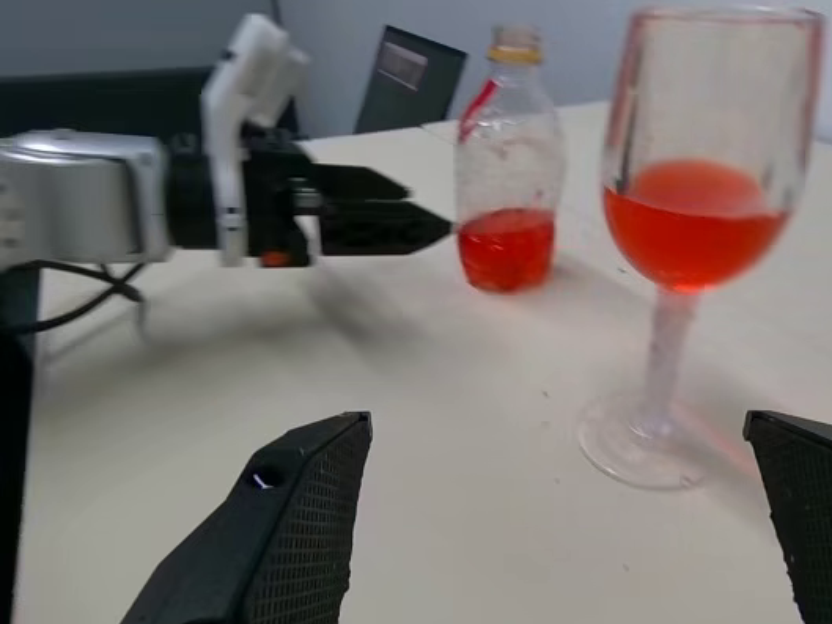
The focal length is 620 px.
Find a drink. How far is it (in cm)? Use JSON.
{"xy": [694, 220], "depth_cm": 19.9}
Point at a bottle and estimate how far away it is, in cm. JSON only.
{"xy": [511, 154], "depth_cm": 35.3}
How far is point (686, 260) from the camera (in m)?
0.209
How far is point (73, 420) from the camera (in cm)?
30.6
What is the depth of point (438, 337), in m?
0.373
